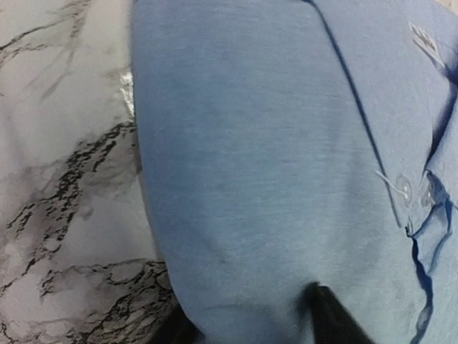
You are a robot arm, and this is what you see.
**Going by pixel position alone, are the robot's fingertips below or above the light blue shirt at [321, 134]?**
below

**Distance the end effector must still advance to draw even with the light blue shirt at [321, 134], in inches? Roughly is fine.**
about 2 in

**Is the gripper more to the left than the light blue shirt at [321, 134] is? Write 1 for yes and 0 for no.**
1

